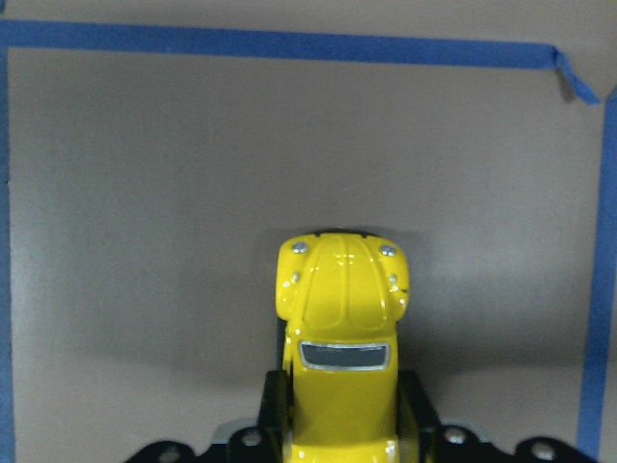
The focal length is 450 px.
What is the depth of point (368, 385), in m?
0.140
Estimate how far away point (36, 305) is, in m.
0.179
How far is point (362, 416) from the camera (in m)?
0.140
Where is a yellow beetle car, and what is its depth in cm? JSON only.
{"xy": [341, 280], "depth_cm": 14.9}
